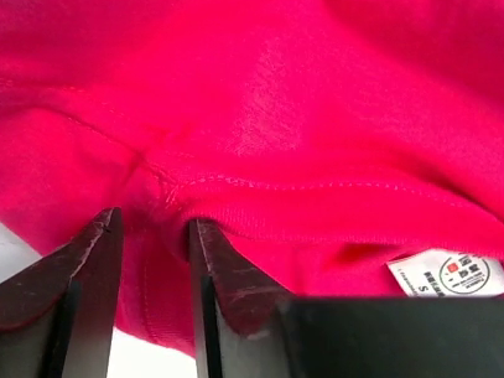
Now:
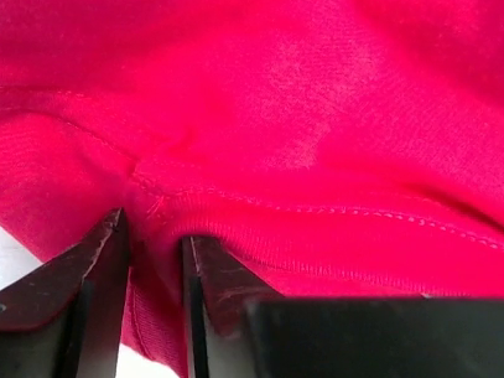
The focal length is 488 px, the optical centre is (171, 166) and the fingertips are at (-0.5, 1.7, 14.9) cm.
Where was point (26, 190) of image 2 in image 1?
[23, 183]
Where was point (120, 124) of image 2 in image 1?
[120, 118]
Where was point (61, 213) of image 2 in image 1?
[56, 205]
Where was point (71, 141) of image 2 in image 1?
[71, 136]
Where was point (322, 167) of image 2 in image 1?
[308, 147]
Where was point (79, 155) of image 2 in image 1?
[78, 149]
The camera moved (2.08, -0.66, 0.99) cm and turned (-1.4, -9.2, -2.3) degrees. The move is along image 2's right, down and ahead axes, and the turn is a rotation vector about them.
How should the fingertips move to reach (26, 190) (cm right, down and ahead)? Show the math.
Same point in image 1: (23, 183)
Lens distortion: small
With the camera's turn undone = (23, 183) rotated by (1.4, 9.2, 2.3) degrees = (105, 166)
Parallax in x = 105 - 26 = 79 px
Pixels from centre = 105 - 171 = -66 px
Depth = (focal length · move right - pixels from centre · move ahead) / parallax = (488 · 2.08 - (-66) · 0.99) / 79 = (1015.04 - (-65.34)) / 79 = 1080.38 / 79 = 13.7 cm
Right of the camera = (x - centre x) · depth / focal length = (26 - 171) · 13.7 / 488 = -4.1 cm
Down from the camera = (y - centre y) · depth / focal length = (190 - 166) · 13.7 / 488 = 0.7 cm
Offset = (right, down, depth) - fingertips = (-4.1, 0.7, 13.7) - (-0.5, 1.7, 14.9) = (-3.6, -1.0, -1.2) cm
Between the fingers? maybe
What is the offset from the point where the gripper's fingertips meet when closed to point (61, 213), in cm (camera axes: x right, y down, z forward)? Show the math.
Same point in image 1: (56, 205)
Lens distortion: small
With the camera's turn undone = (56, 205) rotated by (1.4, 9.2, 2.3) degrees = (135, 189)
Parallax in x = 135 - 61 = 74 px
Pixels from centre = 135 - 171 = -36 px
Depth = (focal length · move right - pixels from centre · move ahead) / parallax = (488 · 2.08 - (-36) · 0.99) / 74 = (1015.04 - (-35.64)) / 74 = 1050.68 / 74 = 14.2 cm
Right of the camera = (x - centre x) · depth / focal length = (61 - 171) · 14.2 / 488 = -3.2 cm
Down from the camera = (y - centre y) · depth / focal length = (213 - 166) · 14.2 / 488 = 1.4 cm
Offset = (right, down, depth) - fingertips = (-3.2, 1.4, 14.2) - (-0.5, 1.7, 14.9) = (-2.7, -0.3, -0.7) cm
Between the fingers? maybe
